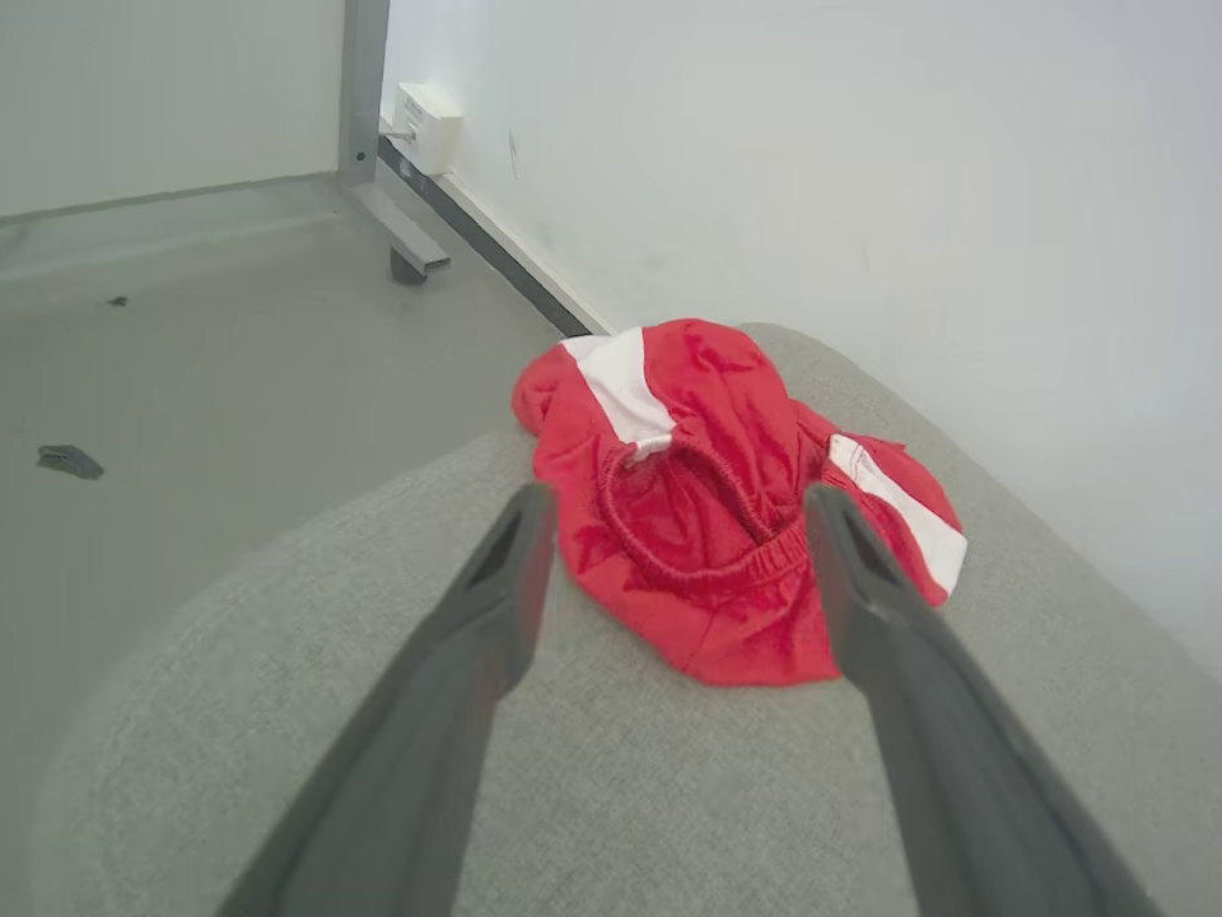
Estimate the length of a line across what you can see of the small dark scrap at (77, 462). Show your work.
Actual size ≈ 5.9 cm
Opposite edges: (38, 450), (104, 470)
Size in pixels = √((104 − 38)² + (470 − 450)²) = 69 px
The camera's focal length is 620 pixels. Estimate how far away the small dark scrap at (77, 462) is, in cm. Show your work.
Depth = focal length × actual size / size in pixels = 620 × 5.9 / 69 = 53.0 cm
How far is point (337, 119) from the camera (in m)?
0.702
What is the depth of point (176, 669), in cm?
20.3
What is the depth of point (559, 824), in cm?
20.2
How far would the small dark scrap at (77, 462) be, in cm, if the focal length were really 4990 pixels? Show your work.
Depth = focal length × actual size / size in pixels = 4990 × 5.9 / 69 = 426.7 cm
